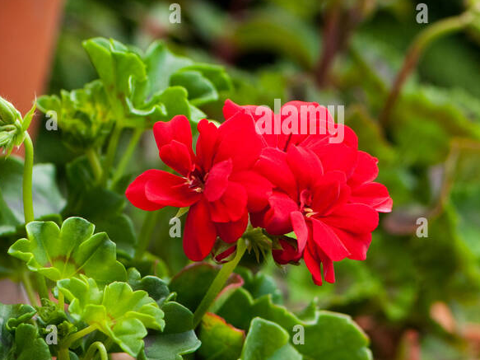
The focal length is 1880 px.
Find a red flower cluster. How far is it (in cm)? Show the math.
Pixel: (270, 185)
Edge pixels: (142, 174), (389, 206)
Size in pixels = √((389 - 142)² + (206 - 174)²) = 249 px
True size ≈ 8.0 cm
Depth = focal length × true size / size in pixels = 1880 × 8.0 / 249 = 60.4 cm
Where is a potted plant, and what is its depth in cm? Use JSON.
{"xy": [430, 225], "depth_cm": 81.0}
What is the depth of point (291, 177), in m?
0.606
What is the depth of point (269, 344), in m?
0.646
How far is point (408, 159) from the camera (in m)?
0.854
